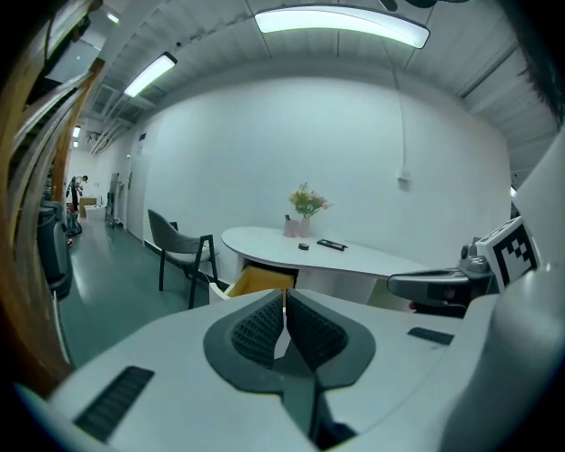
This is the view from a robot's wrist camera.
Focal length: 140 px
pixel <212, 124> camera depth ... 1.23 metres
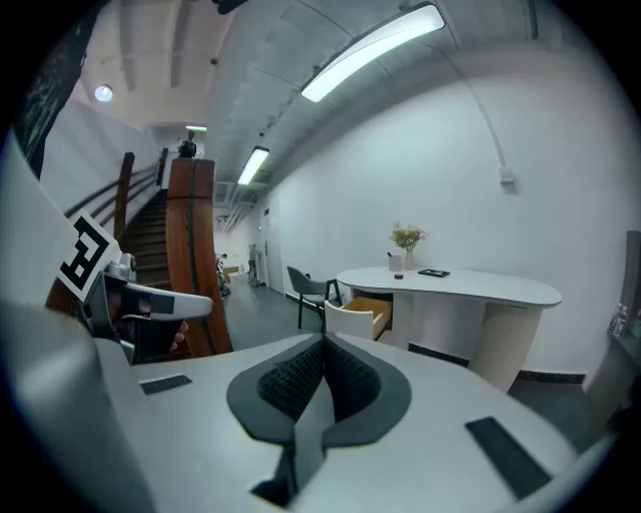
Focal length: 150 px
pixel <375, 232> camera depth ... 1.38 metres
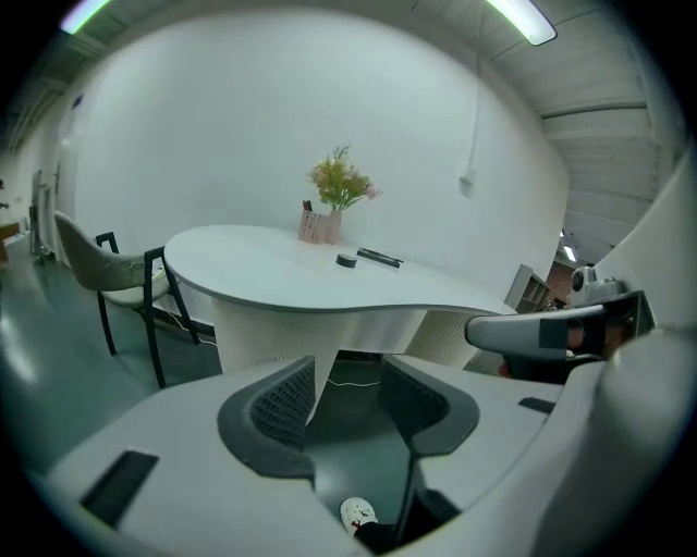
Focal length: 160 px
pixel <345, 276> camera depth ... 0.33 metres
